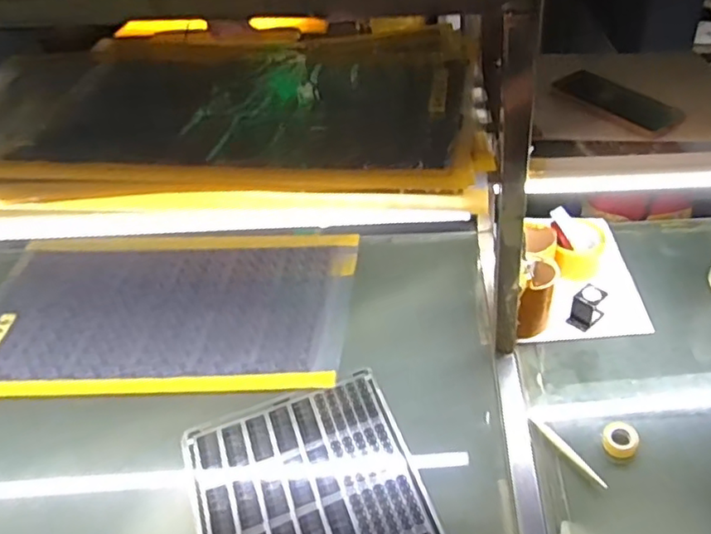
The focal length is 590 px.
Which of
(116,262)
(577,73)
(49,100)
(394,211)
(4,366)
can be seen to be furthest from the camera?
(116,262)

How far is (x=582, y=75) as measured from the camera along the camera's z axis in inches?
30.25

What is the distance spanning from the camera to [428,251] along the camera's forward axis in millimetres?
1004

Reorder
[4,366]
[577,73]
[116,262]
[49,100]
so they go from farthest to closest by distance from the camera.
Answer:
[116,262]
[4,366]
[49,100]
[577,73]

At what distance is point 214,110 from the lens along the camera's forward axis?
0.786 metres

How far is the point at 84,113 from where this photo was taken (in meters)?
0.825

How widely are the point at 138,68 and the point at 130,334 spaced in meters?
0.380

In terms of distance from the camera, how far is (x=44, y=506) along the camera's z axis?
31.97 inches

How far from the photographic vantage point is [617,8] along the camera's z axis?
1837 millimetres

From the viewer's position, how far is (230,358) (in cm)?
90.7

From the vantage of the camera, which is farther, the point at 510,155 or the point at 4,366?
the point at 4,366

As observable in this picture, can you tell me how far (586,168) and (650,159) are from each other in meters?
0.076

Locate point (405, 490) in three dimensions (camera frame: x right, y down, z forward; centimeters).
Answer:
(6.5, 26.7, 69.9)

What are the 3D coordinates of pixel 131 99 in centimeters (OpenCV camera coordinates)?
(-27.1, -21.1, 84.3)

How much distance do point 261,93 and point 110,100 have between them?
0.629ft

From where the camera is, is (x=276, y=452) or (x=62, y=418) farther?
(x=62, y=418)

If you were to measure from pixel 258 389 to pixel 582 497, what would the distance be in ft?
1.476

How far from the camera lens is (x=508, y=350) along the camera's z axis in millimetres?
825

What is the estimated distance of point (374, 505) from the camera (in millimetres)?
694

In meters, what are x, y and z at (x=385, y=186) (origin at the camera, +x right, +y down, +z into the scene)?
(0.037, -0.081, 0.617)

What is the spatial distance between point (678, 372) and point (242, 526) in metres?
0.608

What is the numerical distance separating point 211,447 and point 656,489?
21.68 inches
